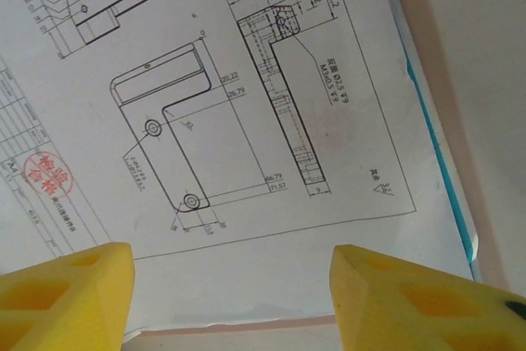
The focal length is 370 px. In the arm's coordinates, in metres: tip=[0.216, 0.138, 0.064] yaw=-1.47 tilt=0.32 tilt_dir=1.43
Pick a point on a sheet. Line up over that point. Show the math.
Sheet: pixel (174, 82)
Going straight down, the gripper lands at: (273, 170)
Error right in the image ≈ -0.039 m
Error up in the image ≈ 0.032 m
Image right, in the arm's axes = (cos(yaw), sin(yaw)) = (cos(-1.47), sin(-1.47)) = (0.101, -0.995)
Image up, in the arm's axes = (-sin(yaw), cos(yaw)) = (0.995, 0.101)
Move = error right * image right + error up * image up = -0.039 * (0.101, -0.995) + 0.032 * (0.995, 0.101) = (0.028, 0.042) m
New position = tip + move = (0.216, 0.138) + (0.028, 0.042) = (0.244, 0.180) m
Length of the move = sqrt(0.028^2 + 0.042^2) = 0.050 m
Lined up before moving (within 0.02 m)? 0.050 >= 0.02, so no
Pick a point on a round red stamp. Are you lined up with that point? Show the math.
Round red stamp: pixel (46, 172)
Going straight down, the gripper lands at: (273, 170)
Error right in the image ≈ -0.113 m
Error up in the image ≈ -0.021 m
Image right, in the arm's axes = (cos(yaw), sin(yaw)) = (cos(-1.47), sin(-1.47)) = (0.101, -0.995)
Image up, in the arm's axes = (-sin(yaw), cos(yaw)) = (0.995, 0.101)
Move = error right * image right + error up * image up = -0.113 * (0.101, -0.995) + (-0.021) * (0.995, 0.101) = (-0.032, 0.110) m
New position = tip + move = (0.216, 0.138) + (-0.032, 0.110) = (0.184, 0.248) m
Length of the move = sqrt((-0.032)^2 + 0.110^2) = 0.115 m
Lined up (within 0.02 m)? 0.115 >= 0.02, so no
